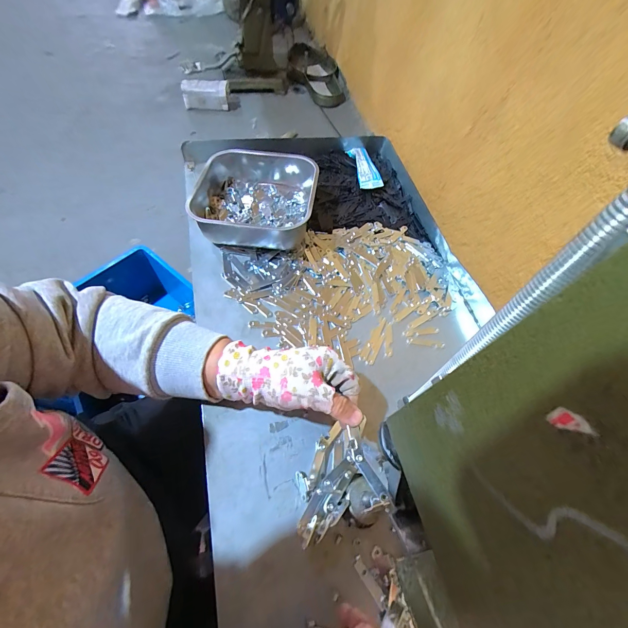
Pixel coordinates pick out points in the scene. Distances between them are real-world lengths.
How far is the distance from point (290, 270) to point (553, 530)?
16.64 inches

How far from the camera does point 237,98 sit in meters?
2.07

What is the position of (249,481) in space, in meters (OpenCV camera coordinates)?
(-0.067, 0.174, 0.322)

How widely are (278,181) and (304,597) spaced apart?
54.5cm

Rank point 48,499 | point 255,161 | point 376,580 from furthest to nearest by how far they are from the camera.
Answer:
point 255,161, point 376,580, point 48,499

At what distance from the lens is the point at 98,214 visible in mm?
1568

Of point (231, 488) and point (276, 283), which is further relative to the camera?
point (276, 283)

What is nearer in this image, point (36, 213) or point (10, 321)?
point (10, 321)

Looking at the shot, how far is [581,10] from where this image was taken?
2.933ft

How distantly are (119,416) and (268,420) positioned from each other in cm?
31.0

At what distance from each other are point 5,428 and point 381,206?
1.784 ft

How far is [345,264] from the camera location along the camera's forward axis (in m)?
0.48

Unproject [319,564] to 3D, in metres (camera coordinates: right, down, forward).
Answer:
(0.006, 0.240, 0.298)

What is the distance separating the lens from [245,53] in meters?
2.10

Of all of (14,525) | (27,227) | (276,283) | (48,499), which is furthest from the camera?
(27,227)

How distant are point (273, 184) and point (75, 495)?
18.88 inches

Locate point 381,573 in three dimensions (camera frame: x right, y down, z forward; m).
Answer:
(0.064, 0.246, 0.295)

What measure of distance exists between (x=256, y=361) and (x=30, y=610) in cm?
21.4

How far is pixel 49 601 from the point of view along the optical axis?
0.20 meters

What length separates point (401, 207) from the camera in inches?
22.08

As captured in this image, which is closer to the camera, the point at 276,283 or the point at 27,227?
the point at 276,283

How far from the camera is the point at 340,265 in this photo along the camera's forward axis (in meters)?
0.48

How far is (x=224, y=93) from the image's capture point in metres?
1.95
